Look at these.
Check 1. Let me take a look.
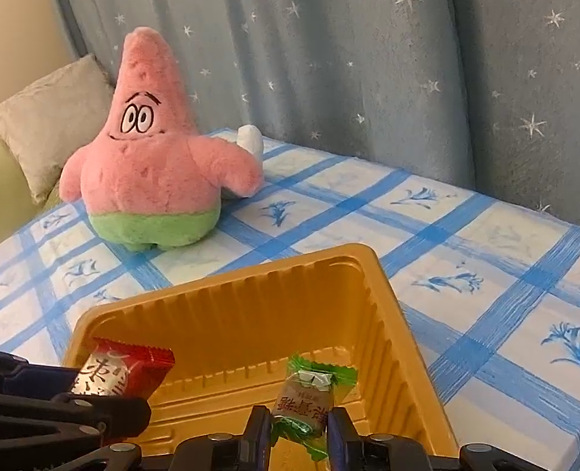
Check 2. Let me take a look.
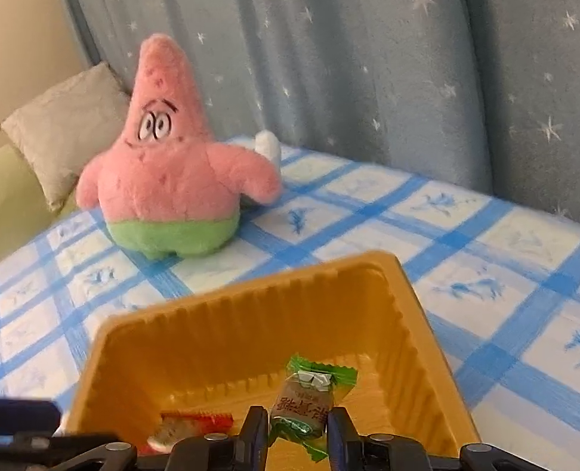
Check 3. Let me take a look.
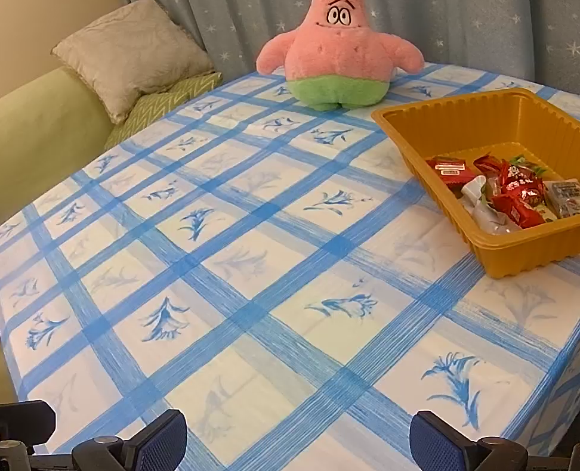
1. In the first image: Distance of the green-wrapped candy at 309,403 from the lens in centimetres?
Roughly 14.1 cm.
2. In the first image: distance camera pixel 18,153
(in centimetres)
That's 121.3 cm.
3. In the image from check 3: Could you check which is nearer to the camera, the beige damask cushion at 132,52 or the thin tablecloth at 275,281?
The closer one is the thin tablecloth.
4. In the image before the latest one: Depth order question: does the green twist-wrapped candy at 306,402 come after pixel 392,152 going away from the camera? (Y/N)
N.
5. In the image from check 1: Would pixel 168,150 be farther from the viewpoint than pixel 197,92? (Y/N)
N.
